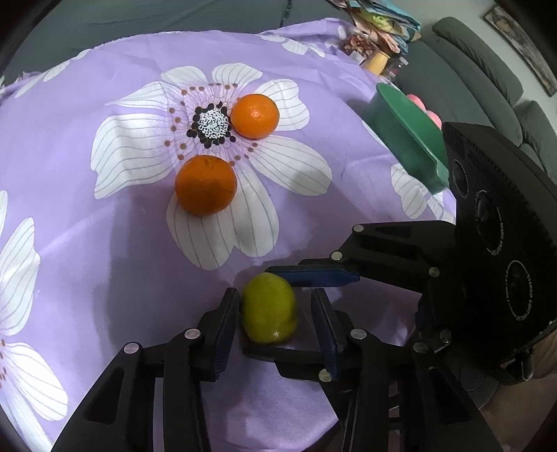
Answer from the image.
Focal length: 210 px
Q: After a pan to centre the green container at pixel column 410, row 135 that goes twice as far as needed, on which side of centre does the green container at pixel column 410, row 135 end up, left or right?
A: Left.
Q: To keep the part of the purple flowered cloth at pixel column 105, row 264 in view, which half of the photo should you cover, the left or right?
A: Right.
